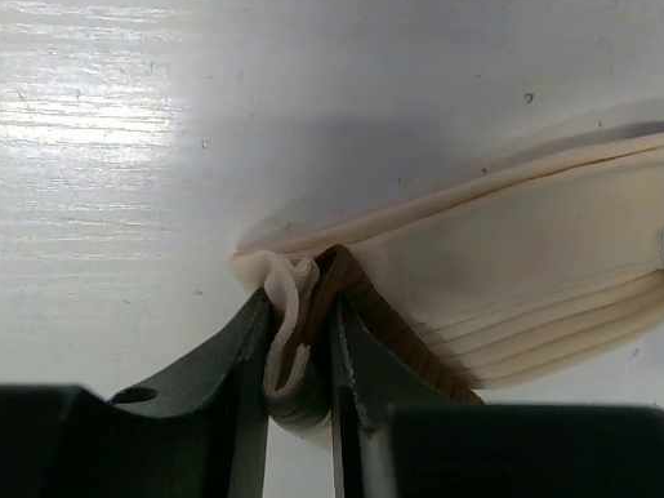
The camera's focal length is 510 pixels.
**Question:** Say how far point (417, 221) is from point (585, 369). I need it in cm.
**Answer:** ~10.7 centimetres.

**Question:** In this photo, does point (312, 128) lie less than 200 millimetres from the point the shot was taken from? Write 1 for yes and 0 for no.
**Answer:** 1

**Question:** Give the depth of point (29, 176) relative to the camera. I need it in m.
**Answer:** ~0.130 metres.

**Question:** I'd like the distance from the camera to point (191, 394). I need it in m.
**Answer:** ~0.074 metres.

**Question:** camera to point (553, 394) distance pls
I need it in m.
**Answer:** ~0.207 metres.

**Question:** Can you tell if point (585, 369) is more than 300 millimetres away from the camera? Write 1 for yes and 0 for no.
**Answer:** 0

